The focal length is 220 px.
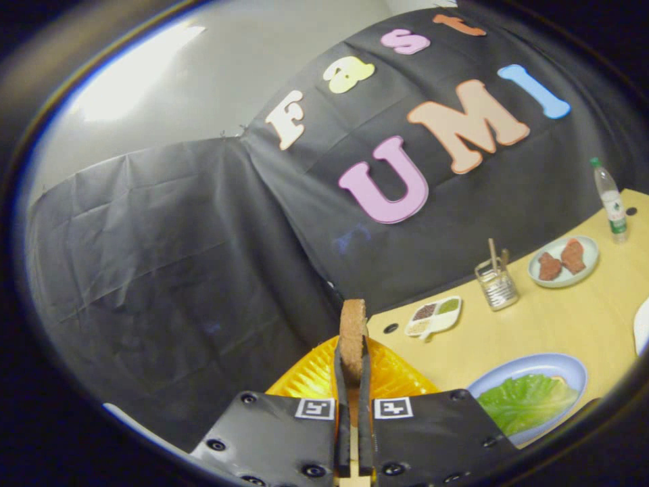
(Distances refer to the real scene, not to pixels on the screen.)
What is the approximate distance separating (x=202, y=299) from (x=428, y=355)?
70.5 centimetres

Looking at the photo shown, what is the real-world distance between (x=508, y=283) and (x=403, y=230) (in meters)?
0.462

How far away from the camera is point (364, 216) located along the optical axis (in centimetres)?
85.3

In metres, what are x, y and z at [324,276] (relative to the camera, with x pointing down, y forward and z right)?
(0.180, 1.032, -0.004)

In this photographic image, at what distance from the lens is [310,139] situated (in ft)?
2.946

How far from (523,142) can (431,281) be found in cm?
69.6

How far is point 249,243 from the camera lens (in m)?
0.888

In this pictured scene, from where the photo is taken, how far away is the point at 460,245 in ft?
2.193

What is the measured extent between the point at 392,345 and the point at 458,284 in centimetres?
35.1

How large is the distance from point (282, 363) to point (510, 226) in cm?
96.9

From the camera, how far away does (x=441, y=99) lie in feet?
1.751

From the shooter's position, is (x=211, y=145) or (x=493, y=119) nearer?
(x=493, y=119)

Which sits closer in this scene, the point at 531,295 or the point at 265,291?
the point at 531,295

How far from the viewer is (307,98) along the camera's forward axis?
0.839 m

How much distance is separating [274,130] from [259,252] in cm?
73.0

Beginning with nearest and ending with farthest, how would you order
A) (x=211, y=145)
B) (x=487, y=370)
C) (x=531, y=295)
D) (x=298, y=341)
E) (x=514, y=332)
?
(x=487, y=370)
(x=514, y=332)
(x=531, y=295)
(x=298, y=341)
(x=211, y=145)

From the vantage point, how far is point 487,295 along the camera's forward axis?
0.403 m

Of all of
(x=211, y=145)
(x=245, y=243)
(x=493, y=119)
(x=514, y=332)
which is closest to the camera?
(x=514, y=332)

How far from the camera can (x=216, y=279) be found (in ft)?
2.392

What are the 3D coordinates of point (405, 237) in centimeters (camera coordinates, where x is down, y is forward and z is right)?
(-2.6, 78.0, 29.9)

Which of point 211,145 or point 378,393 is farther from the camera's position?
point 211,145

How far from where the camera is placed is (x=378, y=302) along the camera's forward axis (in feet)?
2.997

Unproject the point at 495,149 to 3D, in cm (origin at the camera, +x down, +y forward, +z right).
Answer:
(-36.7, 49.6, 53.4)
